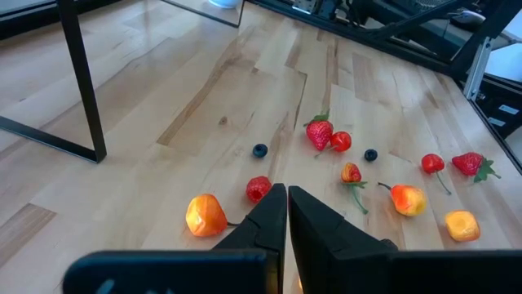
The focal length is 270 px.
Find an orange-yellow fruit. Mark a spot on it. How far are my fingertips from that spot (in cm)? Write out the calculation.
Where the fingertips would meet: pixel (287, 195), depth ~ 11.0 cm
Orange-yellow fruit: pixel (462, 227), depth ~ 26.8 cm
Ahead = object depth - fingertip depth = 26.8 - 11.0 = 15.8 cm
Right of the fingertips ~ 19.4 cm
Down from the fingertips ~ 6.1 cm
Distance = sqrt(ahead**2 + right**2 + down**2) = sqrt(15.8**2 + 19.4**2 + 6.1**2) = 25.8 cm
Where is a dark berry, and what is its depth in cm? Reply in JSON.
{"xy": [259, 151], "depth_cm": 29.1}
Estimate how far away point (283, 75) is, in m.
0.428
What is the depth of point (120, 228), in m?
0.201
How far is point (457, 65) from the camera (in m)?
0.650
